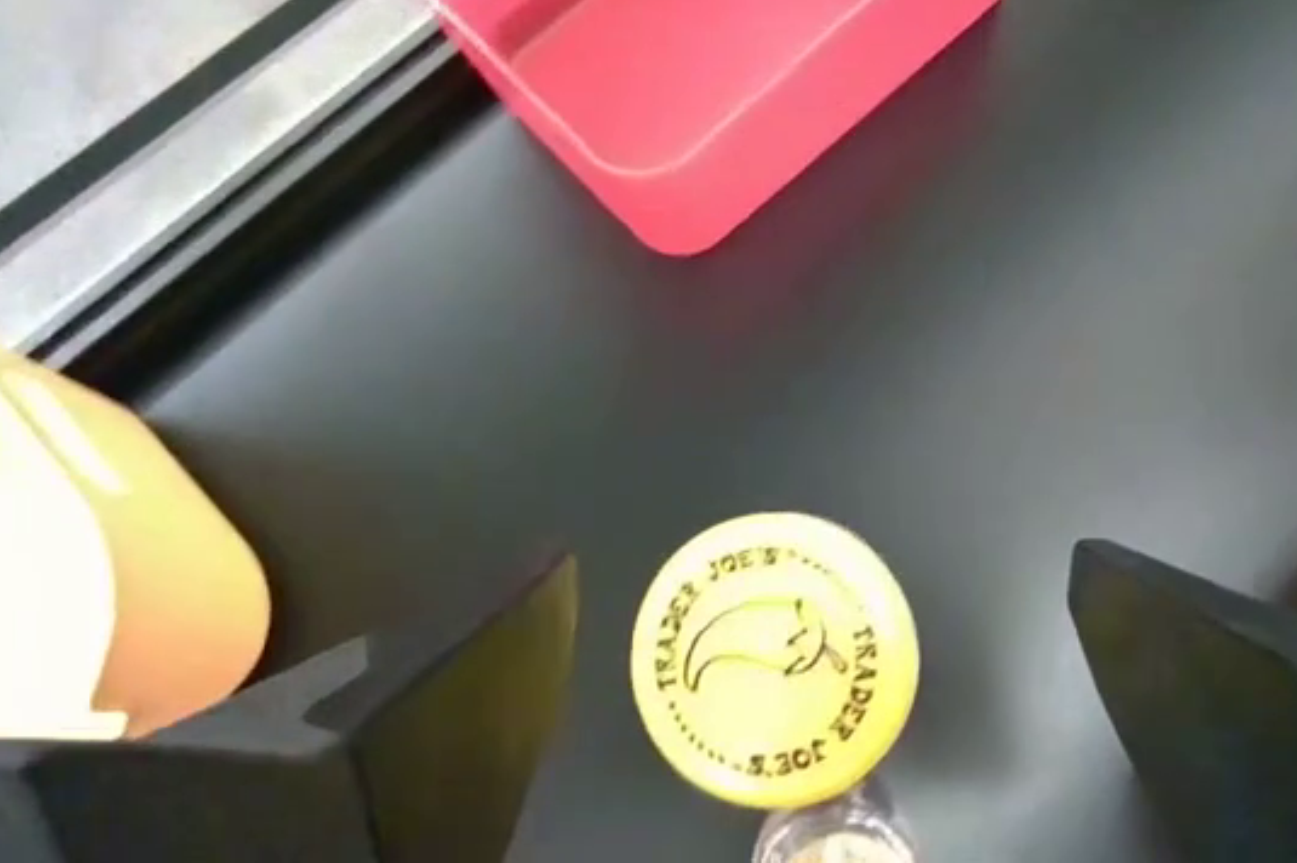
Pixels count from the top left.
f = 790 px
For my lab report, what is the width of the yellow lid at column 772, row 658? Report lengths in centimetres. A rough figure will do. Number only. 5
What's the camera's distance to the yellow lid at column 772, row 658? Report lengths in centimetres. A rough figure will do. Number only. 13
